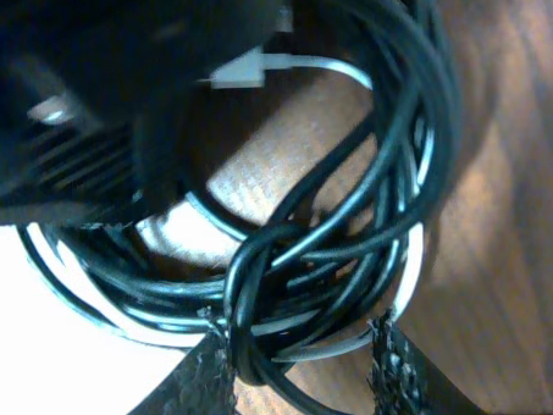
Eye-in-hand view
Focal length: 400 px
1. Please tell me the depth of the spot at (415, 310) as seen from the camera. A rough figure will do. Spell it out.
Twelve centimetres
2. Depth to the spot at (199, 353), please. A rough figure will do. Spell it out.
Eight centimetres
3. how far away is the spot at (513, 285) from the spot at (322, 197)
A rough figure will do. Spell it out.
Seven centimetres
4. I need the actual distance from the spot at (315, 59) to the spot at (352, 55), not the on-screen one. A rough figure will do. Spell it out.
One centimetre
